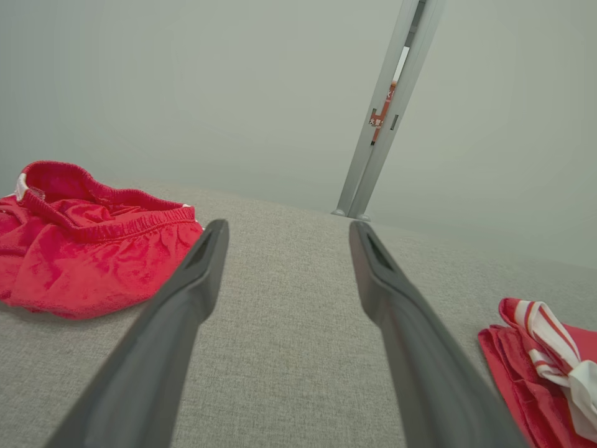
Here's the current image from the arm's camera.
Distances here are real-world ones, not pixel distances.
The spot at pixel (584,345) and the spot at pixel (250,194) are 64.1 cm apart.
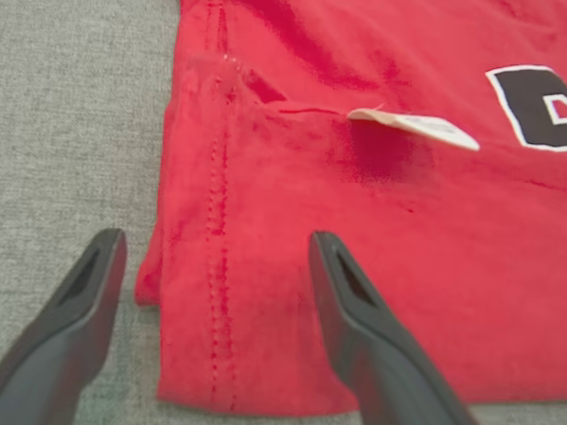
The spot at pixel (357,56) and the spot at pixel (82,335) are 15.4 cm apart.
